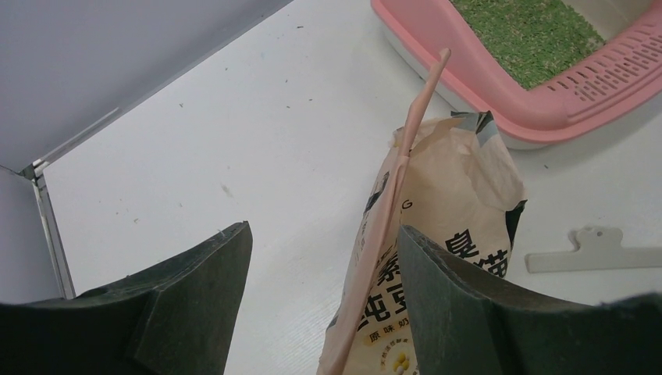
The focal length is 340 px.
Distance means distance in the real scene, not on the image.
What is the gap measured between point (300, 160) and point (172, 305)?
426 millimetres

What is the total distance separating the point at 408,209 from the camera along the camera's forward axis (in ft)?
0.703

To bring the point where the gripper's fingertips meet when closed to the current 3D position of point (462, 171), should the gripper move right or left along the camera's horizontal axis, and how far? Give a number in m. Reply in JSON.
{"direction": "right", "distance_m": 0.087}

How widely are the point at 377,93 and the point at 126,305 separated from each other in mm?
497

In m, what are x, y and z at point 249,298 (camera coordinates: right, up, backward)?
(-0.111, -0.138, -0.436)

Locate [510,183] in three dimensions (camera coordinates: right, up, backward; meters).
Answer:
(0.124, 0.005, -0.237)

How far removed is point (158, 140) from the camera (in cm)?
57.0

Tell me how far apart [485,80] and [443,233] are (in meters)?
0.232

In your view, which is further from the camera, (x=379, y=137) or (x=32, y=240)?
(x=32, y=240)

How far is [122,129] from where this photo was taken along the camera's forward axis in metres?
0.596

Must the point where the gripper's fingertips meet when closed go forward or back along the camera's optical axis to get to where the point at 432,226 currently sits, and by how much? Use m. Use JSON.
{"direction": "forward", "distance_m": 0.068}

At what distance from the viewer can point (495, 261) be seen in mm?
230

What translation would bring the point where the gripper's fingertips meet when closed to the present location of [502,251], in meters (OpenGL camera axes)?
(0.118, -0.024, -0.079)

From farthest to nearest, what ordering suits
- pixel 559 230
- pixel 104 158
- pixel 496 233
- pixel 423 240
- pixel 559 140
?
1. pixel 104 158
2. pixel 559 230
3. pixel 559 140
4. pixel 496 233
5. pixel 423 240

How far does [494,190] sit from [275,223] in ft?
1.009

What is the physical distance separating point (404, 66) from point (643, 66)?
284 millimetres

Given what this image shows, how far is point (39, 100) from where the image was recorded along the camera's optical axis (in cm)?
55.2

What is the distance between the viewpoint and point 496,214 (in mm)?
220

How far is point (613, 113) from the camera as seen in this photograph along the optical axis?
34.9cm

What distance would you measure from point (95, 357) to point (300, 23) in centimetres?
64.5

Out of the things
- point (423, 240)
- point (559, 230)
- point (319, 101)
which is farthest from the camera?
point (319, 101)

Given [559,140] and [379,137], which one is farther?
[379,137]

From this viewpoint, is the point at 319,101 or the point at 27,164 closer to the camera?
the point at 319,101

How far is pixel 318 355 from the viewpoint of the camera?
0.393 meters

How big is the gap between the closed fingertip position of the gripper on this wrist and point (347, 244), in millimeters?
292

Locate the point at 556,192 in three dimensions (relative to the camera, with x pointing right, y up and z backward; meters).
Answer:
(0.269, -0.001, -0.410)

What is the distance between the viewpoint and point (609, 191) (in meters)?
0.398
